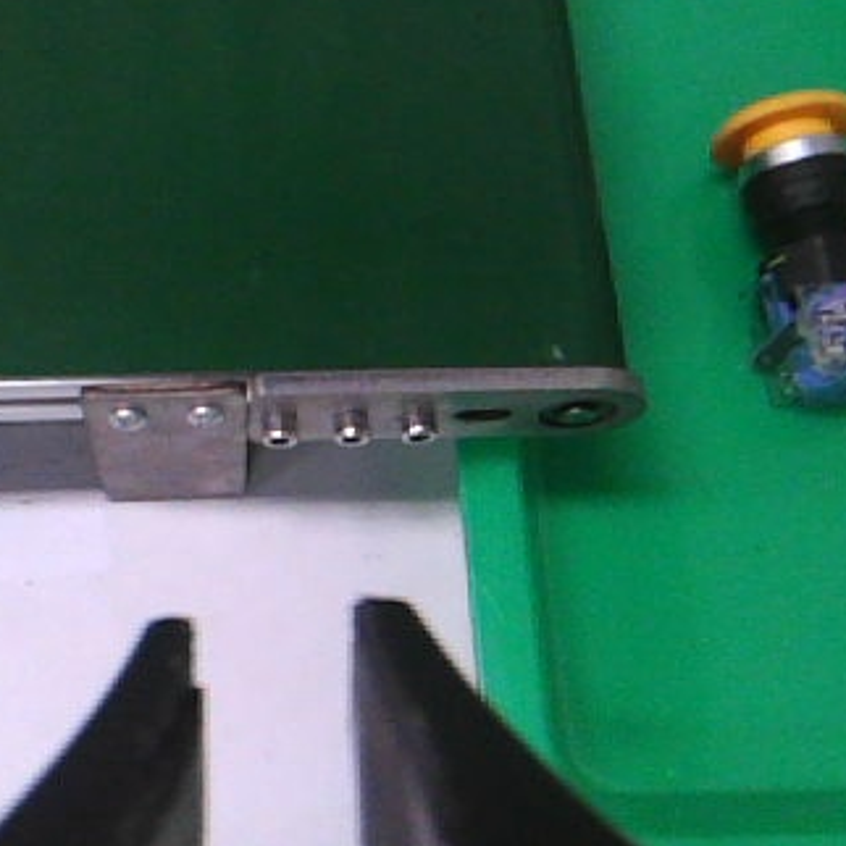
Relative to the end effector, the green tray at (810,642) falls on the right.
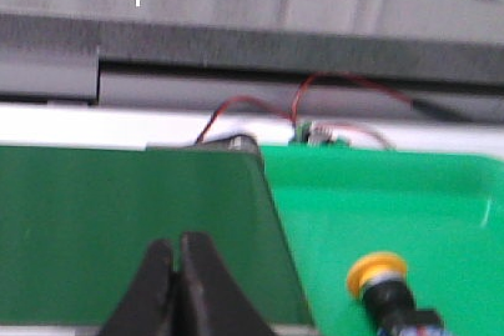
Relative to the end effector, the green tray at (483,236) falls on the right.
